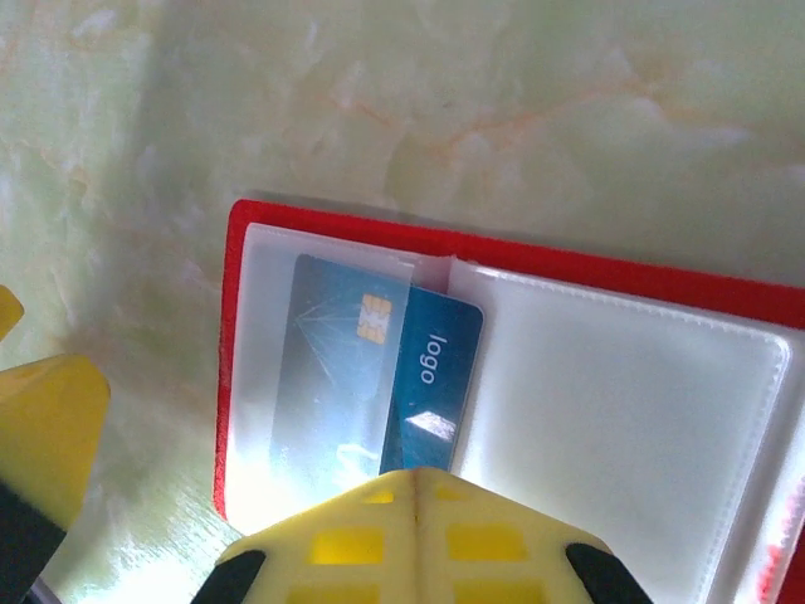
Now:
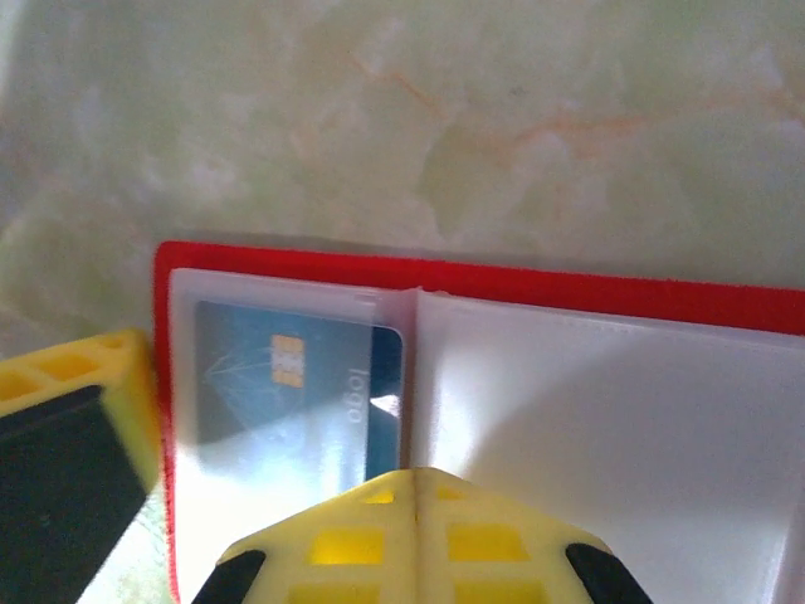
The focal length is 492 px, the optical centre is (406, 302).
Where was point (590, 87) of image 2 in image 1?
[498, 94]
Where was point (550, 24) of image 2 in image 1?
[465, 52]
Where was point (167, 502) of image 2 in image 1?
[218, 474]
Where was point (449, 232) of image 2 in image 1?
[410, 220]
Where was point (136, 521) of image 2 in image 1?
[196, 496]
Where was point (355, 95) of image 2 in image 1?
[334, 125]
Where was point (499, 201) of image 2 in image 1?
[444, 191]
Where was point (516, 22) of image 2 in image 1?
[441, 54]
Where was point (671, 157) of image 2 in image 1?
[562, 139]
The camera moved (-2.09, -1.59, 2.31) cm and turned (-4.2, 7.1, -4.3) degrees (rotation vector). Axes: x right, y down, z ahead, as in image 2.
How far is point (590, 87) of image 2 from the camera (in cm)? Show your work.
Same point in image 1: (498, 94)
Lens distortion: small
Without the rotation = (498, 94) rotated by (4.2, -7.1, 4.3) degrees = (455, 60)
Parallax in x = 455 - 590 = -135 px
Pixels from centre = 455 - 406 = 49 px
Depth = (focal length · move right - pixels from centre · move ahead) / parallax = (492 · (-2.09) - 49 · 2.31) / (-135) = (-1028.28 - 113.19) / (-135) = -1141.47 / (-135) = 8.5 cm
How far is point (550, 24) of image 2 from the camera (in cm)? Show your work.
Same point in image 1: (465, 52)
Lens distortion: small
Without the rotation = (465, 52) rotated by (4.2, -7.1, 4.3) degrees = (425, 11)
Parallax in x = 425 - 550 = -125 px
Pixels from centre = 425 - 406 = 19 px
Depth = (focal length · move right - pixels from centre · move ahead) / parallax = (492 · (-2.09) - 19 · 2.31) / (-125) = (-1028.28 - 43.89) / (-125) = -1072.17 / (-125) = 8.6 cm
